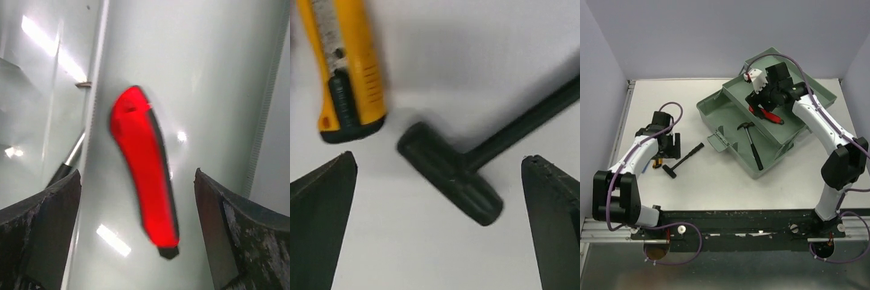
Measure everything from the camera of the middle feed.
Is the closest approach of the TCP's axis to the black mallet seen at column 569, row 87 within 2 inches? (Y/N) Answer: N.
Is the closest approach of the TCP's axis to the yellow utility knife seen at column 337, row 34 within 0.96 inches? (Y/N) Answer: N.
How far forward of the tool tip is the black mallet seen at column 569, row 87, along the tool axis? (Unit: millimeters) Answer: 43
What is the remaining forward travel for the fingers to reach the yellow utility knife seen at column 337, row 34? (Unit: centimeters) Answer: 5.5
